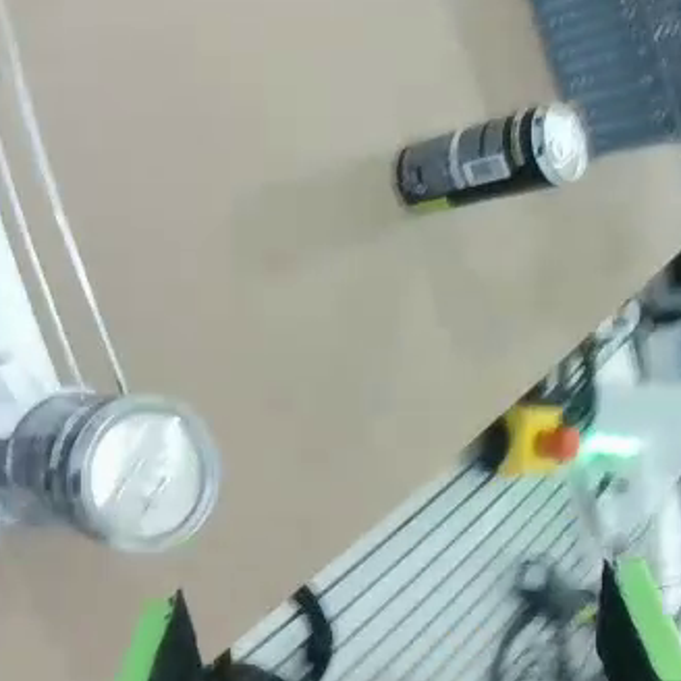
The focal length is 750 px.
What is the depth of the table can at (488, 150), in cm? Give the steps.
Actual span ≈ 5.3 cm
Edge pixels: (483, 123), (499, 196)
Apparent span = √((499 - 483)² + (196 - 123)²) = 75 px
Depth = focal length × actual span / apparent span = 750 × 5.3 / 75 = 53.0 cm
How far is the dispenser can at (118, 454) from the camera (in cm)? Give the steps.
Actual span ≈ 5.1 cm
Edge pixels: (80, 526), (149, 398)
Apparent span = √((149 - 80)² + (526 - 398)²) = 145 px
Depth = focal length × actual span / apparent span = 750 × 5.1 / 145 = 26.4 cm
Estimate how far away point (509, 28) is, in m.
0.682
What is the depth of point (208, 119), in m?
0.442
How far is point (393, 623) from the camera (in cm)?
75.2
